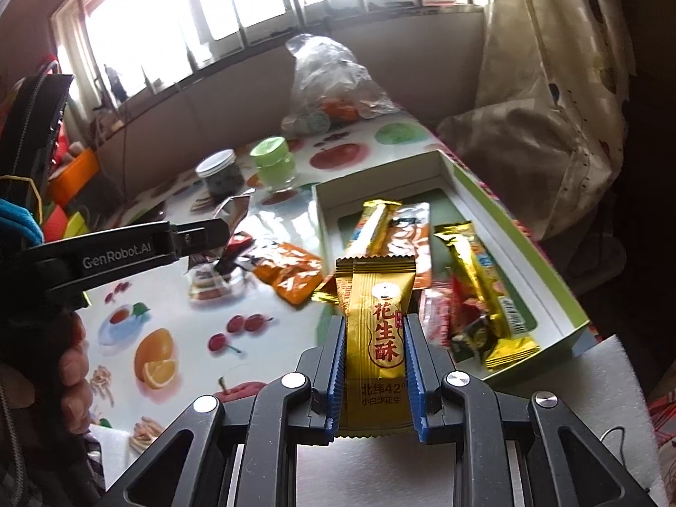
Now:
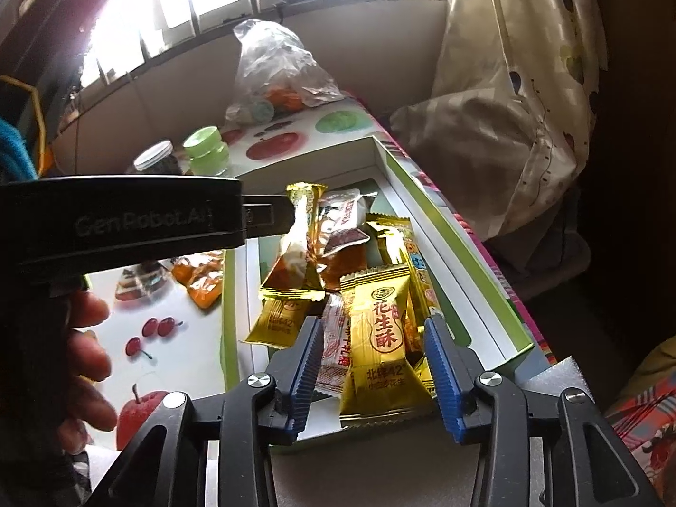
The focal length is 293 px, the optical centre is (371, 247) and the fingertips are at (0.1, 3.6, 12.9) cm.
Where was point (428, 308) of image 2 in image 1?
[497, 298]
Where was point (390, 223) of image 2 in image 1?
[456, 231]
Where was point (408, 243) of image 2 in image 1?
[474, 245]
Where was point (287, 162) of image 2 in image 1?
[358, 173]
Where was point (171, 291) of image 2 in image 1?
[255, 290]
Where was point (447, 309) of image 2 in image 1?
[515, 298]
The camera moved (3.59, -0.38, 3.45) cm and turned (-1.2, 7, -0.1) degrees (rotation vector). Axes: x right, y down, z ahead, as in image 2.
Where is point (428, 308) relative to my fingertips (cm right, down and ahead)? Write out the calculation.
Match in image 1: (497, 298)
Lens distortion: too large to triangulate
Depth by eye ~ 15.0 cm
Right of the camera = (x - centre x) * depth / focal length = (428 - 371) * 15.0 / 293 = 2.9 cm
Down from the camera = (y - centre y) * depth / focal length = (308 - 247) * 15.0 / 293 = 3.1 cm
From the fingertips = (right, down, depth) - fingertips = (2.9, 3.1, 15.0) - (0.1, 3.6, 12.9) = (2.8, -0.5, 2.1) cm
If I closed now, would that point be between the fingertips? no
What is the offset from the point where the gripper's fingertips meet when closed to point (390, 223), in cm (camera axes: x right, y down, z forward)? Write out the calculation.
Match in image 1: (456, 231)
Lens distortion: too large to triangulate
Depth by eye ~ 20.8 cm
Right of the camera = (x - centre x) * depth / focal length = (390 - 371) * 20.8 / 293 = 1.3 cm
Down from the camera = (y - centre y) * depth / focal length = (223 - 247) * 20.8 / 293 = -1.7 cm
From the fingertips = (right, down, depth) - fingertips = (1.3, -1.7, 20.8) - (0.1, 3.6, 12.9) = (1.2, -5.3, 7.9) cm
If I closed now, would that point be between the fingertips? no
